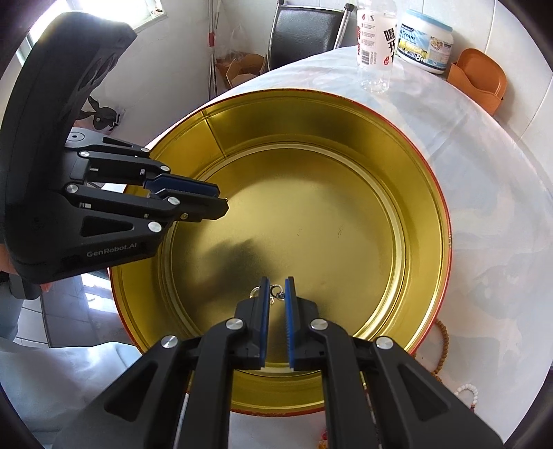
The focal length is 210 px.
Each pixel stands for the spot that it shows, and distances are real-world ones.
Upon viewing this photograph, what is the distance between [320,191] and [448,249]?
14.5 centimetres

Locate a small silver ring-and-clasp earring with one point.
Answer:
(274, 288)

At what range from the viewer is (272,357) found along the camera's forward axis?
163mm

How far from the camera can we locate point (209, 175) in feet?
0.81

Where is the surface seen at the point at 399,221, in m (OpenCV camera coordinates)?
(0.123, -0.009, 0.191)

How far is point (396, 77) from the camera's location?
0.31 metres

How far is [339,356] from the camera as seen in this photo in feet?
0.20

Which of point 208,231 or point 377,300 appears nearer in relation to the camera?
point 377,300

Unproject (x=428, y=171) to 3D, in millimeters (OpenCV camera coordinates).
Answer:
(111, -43, 125)

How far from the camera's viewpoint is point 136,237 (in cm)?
8.0

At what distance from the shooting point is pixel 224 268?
0.20 meters

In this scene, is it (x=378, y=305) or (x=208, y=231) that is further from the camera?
(x=208, y=231)

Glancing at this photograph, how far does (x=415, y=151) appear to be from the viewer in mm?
132

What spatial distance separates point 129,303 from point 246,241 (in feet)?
0.42

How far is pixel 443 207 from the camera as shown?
11.3cm

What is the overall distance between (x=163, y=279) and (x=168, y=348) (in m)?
0.16

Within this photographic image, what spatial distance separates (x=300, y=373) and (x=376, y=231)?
0.499 feet

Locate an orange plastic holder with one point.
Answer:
(479,78)

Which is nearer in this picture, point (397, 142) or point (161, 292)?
point (397, 142)

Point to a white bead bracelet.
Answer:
(468,392)

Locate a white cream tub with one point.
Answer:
[424,41]
